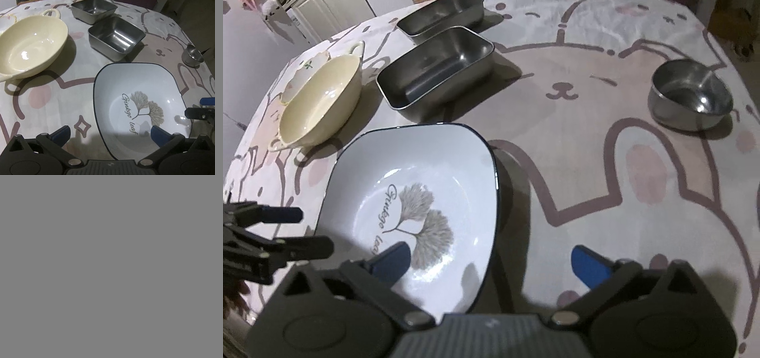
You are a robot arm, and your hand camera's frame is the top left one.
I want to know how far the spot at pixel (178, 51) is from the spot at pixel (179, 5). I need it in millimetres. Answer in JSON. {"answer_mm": 2890}
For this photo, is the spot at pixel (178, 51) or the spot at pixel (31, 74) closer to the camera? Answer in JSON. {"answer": "spot at pixel (31, 74)"}
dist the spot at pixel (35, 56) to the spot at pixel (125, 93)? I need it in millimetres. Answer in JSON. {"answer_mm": 209}
